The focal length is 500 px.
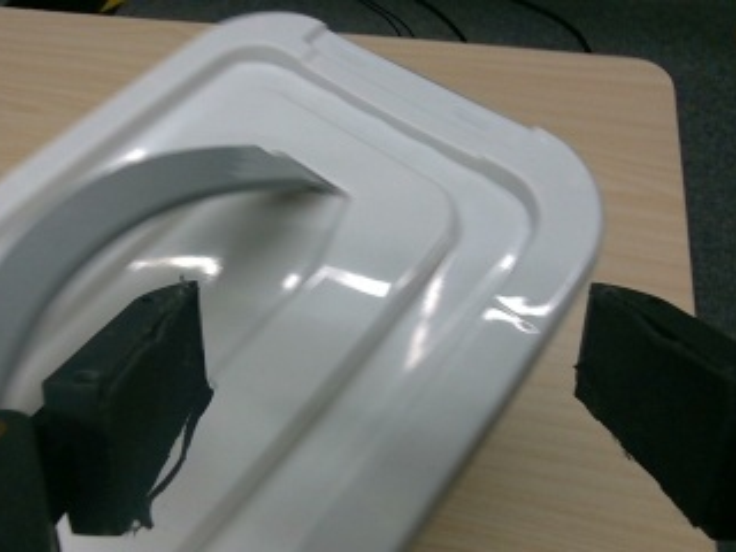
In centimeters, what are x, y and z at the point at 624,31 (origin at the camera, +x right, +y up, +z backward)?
(63.6, 61.0, -126.5)

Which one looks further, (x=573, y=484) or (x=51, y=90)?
(x=51, y=90)

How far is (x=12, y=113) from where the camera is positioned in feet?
1.214

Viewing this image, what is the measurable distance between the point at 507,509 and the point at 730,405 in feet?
0.595

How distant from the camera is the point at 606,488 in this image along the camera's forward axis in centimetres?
22.7

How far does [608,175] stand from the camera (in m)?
0.318

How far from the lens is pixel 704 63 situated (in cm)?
120.0

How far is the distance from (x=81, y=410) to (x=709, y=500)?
0.272 feet

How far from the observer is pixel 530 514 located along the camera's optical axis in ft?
0.729

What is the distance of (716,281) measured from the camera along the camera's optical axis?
951 mm

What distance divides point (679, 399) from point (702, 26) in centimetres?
154.9

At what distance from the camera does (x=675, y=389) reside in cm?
7.3

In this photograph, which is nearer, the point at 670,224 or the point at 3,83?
the point at 670,224

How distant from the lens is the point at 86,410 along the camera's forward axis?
0.060 m

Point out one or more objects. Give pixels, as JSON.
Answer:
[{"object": "glossy lid", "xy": [412, 265]}, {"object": "handle", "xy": [90, 217]}]

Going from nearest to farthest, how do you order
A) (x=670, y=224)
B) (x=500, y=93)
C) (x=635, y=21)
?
(x=670, y=224) → (x=500, y=93) → (x=635, y=21)

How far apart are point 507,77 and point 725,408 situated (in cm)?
34.0

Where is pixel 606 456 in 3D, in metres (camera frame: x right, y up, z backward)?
(0.109, -0.083, -0.234)
